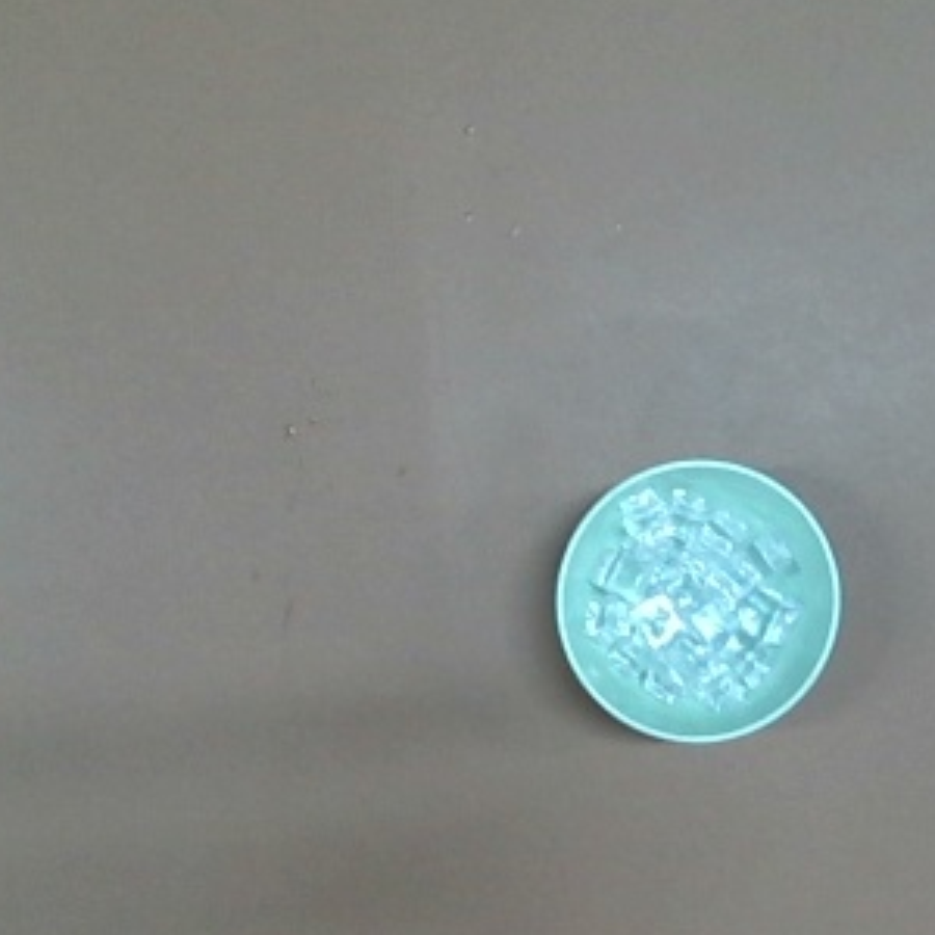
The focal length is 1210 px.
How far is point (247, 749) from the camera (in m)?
0.635
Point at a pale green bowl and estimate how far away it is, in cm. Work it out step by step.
Pixel: (730, 484)
Opposite edges: (598, 701), (798, 500)
Size in the image = sqrt((798 - 598)^2 + (701 - 500)^2) = 284 px
Real size ≈ 13.7 cm
Depth = focal length * real size / size in the image = 1210 * 13.7 / 284 = 58.4 cm
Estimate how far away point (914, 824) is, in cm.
63.7
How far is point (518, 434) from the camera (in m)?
0.616
